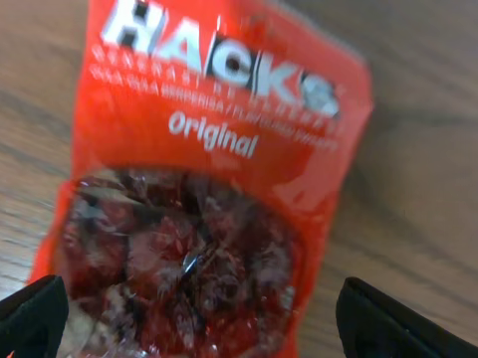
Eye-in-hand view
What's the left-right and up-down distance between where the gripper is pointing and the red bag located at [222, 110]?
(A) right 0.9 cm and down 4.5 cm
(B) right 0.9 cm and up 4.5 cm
B
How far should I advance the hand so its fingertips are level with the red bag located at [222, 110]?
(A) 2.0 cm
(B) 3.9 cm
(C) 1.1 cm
B
